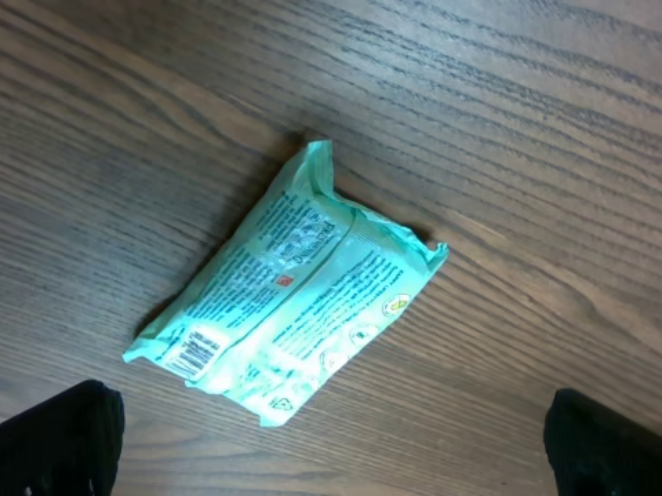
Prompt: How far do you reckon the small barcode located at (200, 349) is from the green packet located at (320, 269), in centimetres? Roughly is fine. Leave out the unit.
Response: 6

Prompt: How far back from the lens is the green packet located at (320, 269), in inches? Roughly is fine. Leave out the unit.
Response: 6

